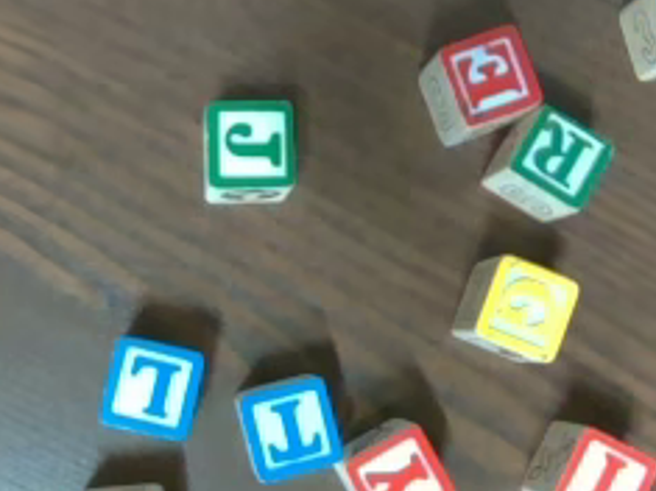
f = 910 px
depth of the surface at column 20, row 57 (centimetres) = 33.4
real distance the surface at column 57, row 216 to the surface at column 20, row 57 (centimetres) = 6.1
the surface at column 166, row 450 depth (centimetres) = 32.6
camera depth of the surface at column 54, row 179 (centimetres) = 33.1
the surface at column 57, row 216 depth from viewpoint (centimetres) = 33.0
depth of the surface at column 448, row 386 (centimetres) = 34.6
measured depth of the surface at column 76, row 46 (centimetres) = 33.8
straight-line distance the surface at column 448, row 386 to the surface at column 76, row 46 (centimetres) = 18.9
